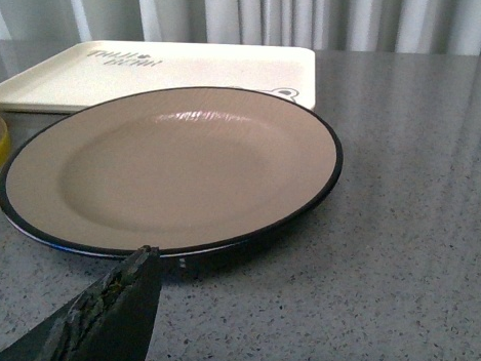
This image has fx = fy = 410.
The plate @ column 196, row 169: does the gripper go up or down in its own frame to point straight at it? down
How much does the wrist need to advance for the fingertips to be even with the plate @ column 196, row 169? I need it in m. 0.201
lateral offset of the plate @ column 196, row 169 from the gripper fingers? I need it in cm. left: 7.8
